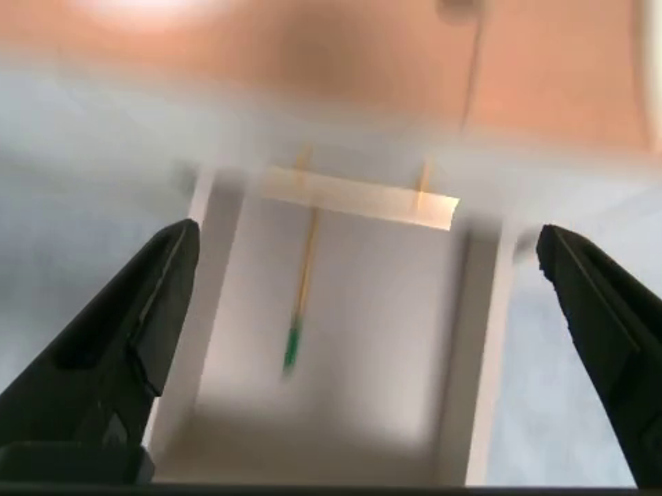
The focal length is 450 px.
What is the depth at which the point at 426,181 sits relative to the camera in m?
0.283

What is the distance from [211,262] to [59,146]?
0.201m

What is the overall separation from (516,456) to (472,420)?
21.36 inches

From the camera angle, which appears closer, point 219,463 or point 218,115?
point 218,115

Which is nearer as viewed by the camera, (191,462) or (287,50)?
(287,50)

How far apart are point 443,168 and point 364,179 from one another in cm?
6.3

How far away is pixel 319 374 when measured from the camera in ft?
1.856

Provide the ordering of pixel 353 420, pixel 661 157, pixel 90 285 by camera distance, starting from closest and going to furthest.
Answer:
1. pixel 661 157
2. pixel 353 420
3. pixel 90 285

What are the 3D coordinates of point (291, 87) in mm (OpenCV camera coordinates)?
(-19, -77, 215)

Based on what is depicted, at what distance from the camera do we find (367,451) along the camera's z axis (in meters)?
0.560

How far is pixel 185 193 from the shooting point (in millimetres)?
433

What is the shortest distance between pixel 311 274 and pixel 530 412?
0.583m

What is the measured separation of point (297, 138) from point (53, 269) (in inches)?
36.00

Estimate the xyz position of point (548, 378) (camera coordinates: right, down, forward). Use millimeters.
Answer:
(427, 256, 877)

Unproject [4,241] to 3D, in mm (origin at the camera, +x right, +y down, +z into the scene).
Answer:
(-695, -13, 968)

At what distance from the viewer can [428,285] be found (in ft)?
1.872

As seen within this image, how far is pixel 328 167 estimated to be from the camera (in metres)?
0.293

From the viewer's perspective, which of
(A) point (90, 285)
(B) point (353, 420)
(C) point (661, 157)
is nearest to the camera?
(C) point (661, 157)

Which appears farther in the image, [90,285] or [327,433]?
[90,285]

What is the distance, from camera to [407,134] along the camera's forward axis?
0.699ft

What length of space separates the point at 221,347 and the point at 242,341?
28mm

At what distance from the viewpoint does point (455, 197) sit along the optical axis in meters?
0.307

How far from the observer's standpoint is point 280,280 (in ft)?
1.897
